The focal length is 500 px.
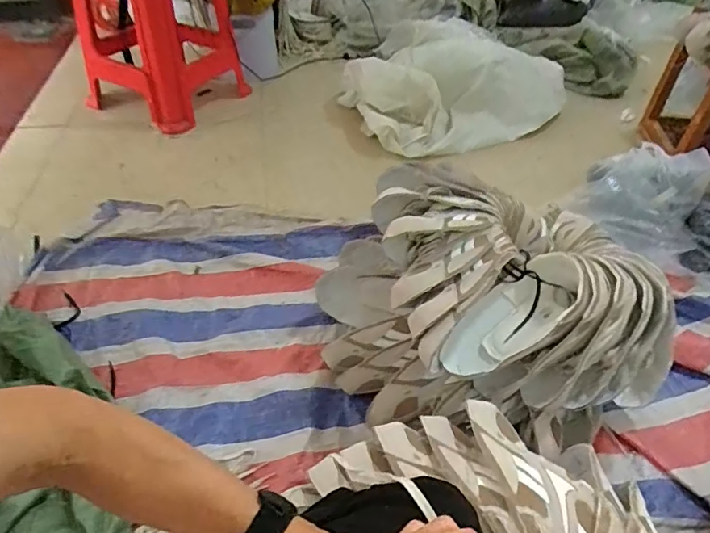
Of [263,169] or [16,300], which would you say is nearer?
[16,300]

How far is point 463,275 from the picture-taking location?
0.753 meters

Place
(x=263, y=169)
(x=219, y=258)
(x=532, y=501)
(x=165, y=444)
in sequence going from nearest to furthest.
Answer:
1. (x=165, y=444)
2. (x=532, y=501)
3. (x=219, y=258)
4. (x=263, y=169)

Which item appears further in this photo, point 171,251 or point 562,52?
point 562,52

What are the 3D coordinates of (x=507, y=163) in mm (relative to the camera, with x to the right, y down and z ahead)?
(438, -295, 1437)

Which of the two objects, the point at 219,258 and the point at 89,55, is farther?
the point at 89,55

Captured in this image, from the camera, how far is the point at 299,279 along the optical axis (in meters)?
1.089

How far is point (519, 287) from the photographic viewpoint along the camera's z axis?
822 mm

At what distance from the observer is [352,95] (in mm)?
1643

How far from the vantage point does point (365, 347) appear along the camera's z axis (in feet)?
2.803

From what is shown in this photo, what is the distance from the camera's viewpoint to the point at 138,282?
104.9 centimetres

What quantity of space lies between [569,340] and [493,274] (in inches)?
5.45

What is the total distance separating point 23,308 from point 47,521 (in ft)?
1.513

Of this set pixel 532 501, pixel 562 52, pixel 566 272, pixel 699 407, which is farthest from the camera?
pixel 562 52

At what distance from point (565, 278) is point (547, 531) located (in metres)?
0.434

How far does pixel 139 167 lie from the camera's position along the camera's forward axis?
133.8 centimetres

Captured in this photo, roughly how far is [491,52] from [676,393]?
1026 mm

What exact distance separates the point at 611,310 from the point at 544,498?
0.311m

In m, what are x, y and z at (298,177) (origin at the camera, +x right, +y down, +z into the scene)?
(-0.157, -0.246, 1.386)

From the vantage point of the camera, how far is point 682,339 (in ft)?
3.237

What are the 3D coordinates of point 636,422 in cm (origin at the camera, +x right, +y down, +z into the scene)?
(47.9, 26.6, 85.5)

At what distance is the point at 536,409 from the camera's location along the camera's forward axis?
0.741 meters

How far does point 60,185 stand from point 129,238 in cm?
38.7
